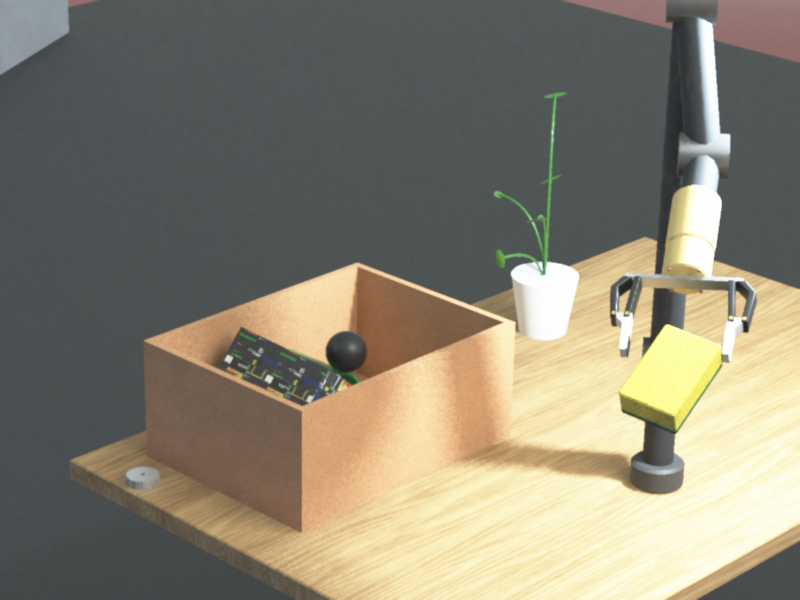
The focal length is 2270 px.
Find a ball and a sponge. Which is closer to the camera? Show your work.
Ball: at (346, 351), depth ≈ 303.9 cm
Sponge: at (670, 379), depth ≈ 248.3 cm
Comparison: 248.3 < 303.9
Answer: sponge
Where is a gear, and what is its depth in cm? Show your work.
Location: (142, 478)
Edge pixels: (126, 479), (159, 479)
Size in pixels = 159 - 126 = 33 px
Physical size ≈ 4.3 cm
Distance from the camera = focal length × physical size / size in pixels = 2270 × 4.3 / 33 = 295.8 cm
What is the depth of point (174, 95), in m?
7.41
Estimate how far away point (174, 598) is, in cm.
444.0
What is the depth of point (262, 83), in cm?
755.1
